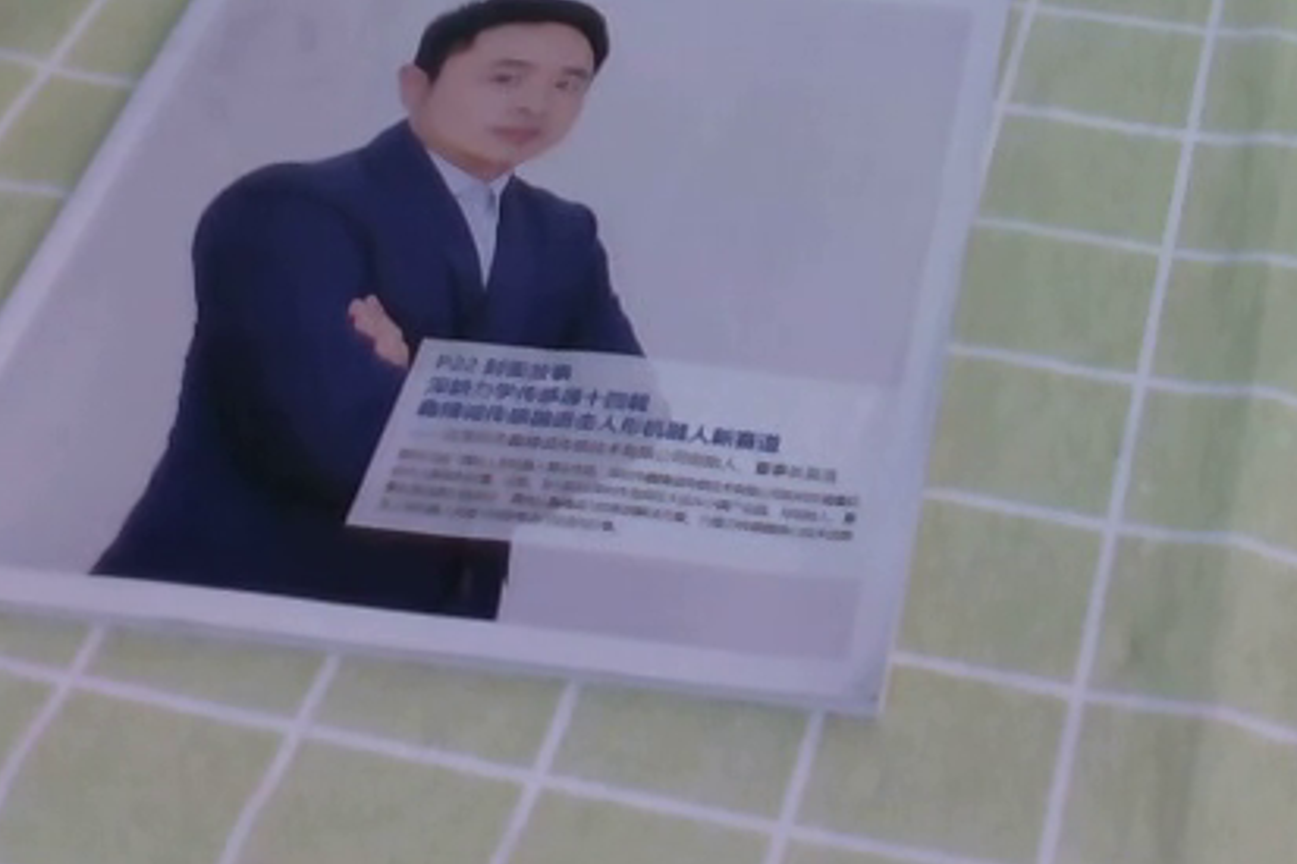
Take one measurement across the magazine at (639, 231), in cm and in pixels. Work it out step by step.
Actual size ≈ 21.3 cm
Edges: (93, 163), (959, 272)
Size in the image = √((959 - 93)² + (272 - 163)²) = 873 px
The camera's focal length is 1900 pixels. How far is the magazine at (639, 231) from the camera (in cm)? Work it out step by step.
Distance from the camera = focal length × actual size / size in the image = 1900 × 21.3 / 873 = 46.4 cm
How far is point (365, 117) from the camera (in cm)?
47.6
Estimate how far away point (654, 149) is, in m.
0.468
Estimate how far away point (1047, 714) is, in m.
0.365
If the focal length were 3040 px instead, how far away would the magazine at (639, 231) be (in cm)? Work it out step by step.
Distance from the camera = focal length × actual size / size in the image = 3040 × 21.3 / 873 = 74.2 cm
